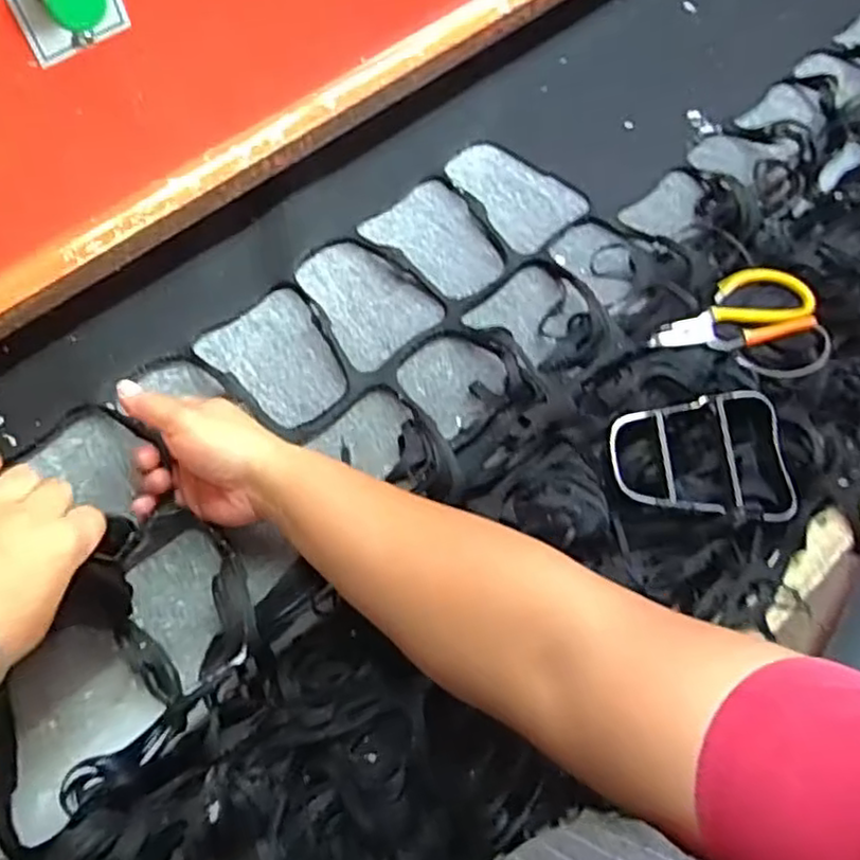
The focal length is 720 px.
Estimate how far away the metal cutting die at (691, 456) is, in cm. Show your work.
Edges: (608, 457), (785, 457)
Physical size ≈ 13.2 cm
Size in the image = 785 - 608 = 177 px
Depth = focal length * physical size / size in the image = 720 * 13.2 / 177 = 53.7 cm
